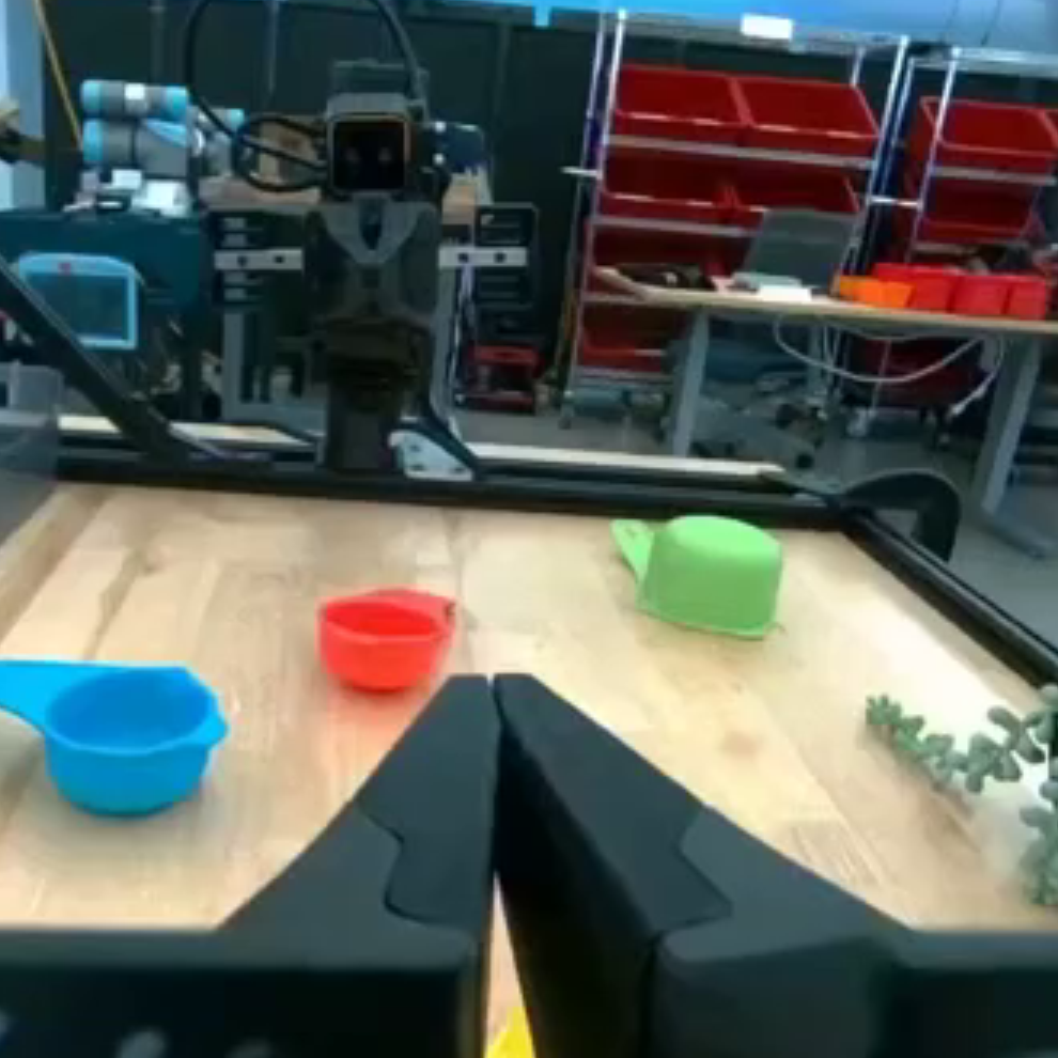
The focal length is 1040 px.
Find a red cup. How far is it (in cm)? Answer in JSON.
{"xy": [389, 629], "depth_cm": 50.1}
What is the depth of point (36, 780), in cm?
39.7
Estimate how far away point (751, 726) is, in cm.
47.9
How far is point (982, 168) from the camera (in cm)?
415.3
